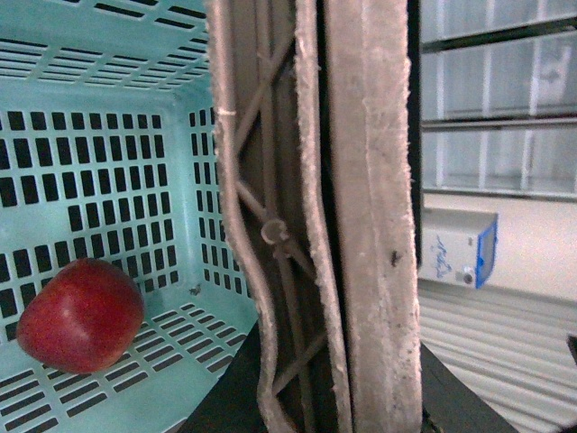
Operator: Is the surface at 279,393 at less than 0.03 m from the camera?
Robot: No.
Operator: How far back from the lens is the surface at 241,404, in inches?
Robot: 2 in or so.
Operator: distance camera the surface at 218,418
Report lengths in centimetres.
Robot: I'd estimate 6 cm.
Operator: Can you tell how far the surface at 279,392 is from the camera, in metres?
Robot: Maybe 0.06 m.
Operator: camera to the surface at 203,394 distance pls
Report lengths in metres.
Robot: 0.12 m from the camera.
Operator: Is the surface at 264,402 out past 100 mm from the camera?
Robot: No.
